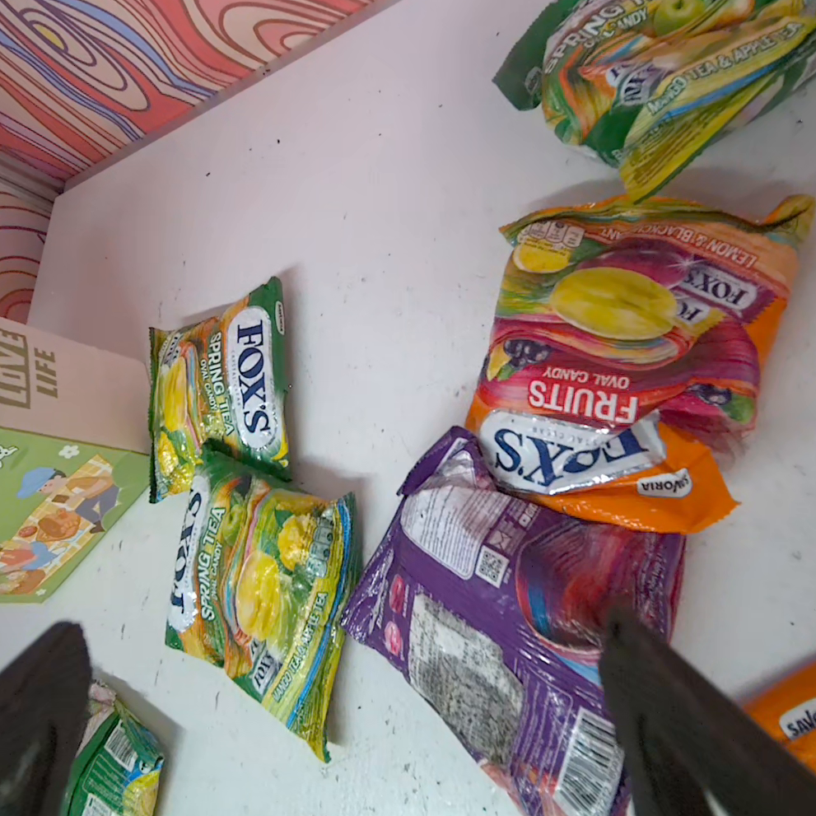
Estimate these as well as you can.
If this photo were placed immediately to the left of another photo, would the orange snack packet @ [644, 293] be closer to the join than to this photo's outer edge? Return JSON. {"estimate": "yes"}
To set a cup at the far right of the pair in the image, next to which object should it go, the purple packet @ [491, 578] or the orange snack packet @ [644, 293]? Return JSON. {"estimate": "the orange snack packet"}
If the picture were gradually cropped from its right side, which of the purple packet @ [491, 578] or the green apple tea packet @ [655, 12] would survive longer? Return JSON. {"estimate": "the purple packet"}
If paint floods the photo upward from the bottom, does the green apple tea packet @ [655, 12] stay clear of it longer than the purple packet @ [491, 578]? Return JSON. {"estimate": "yes"}
